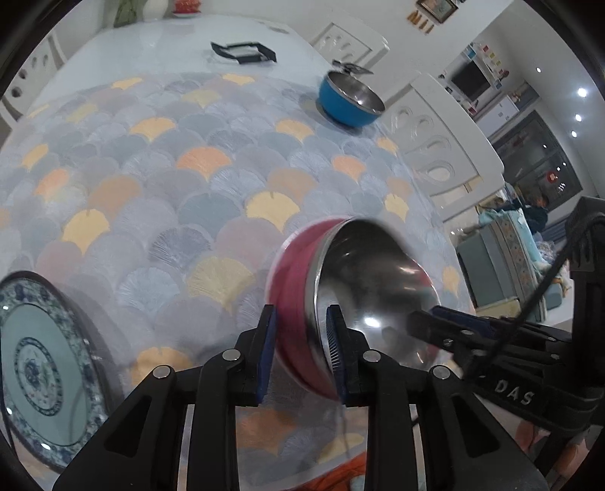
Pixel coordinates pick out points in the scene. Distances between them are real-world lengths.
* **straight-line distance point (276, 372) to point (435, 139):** 53.7 cm
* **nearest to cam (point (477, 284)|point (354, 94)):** Point (354, 94)
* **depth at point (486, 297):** 146.9 cm
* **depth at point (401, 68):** 44.5 cm
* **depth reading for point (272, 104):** 30.1 cm
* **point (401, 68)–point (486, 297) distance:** 188.0 cm
